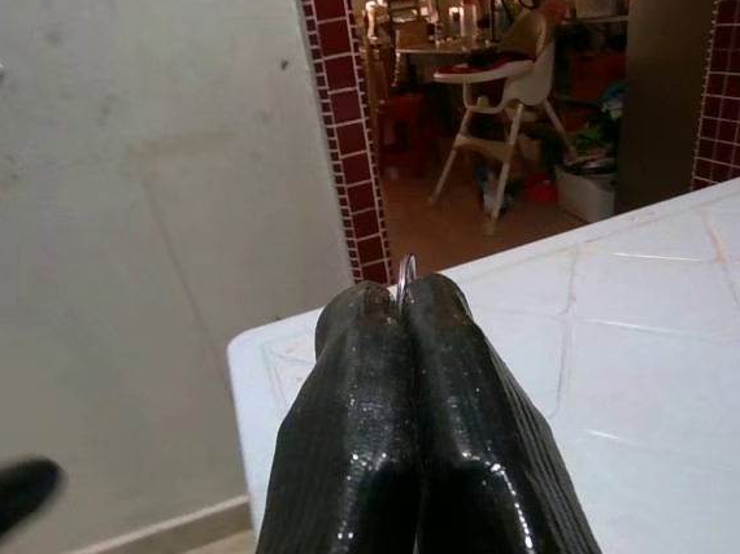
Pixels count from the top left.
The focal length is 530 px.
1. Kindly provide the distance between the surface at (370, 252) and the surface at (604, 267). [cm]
54.0 cm.
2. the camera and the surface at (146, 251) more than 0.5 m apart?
Yes.
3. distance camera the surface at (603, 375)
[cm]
33.9 cm.
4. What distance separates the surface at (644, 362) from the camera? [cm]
34.4 cm.
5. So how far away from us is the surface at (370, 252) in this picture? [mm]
960 mm.
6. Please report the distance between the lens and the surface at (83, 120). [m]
0.815 m.
